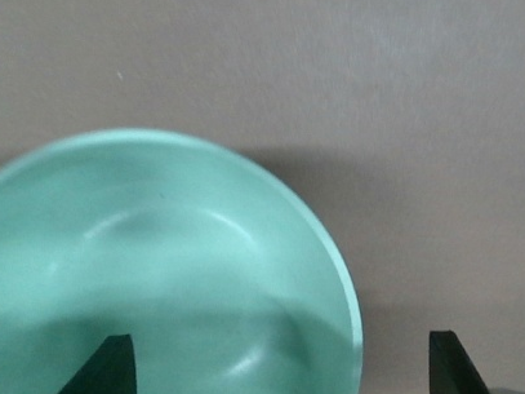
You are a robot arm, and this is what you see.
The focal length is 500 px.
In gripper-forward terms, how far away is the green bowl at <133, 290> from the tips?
approx. 3.0 cm
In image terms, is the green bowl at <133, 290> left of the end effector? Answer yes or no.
yes
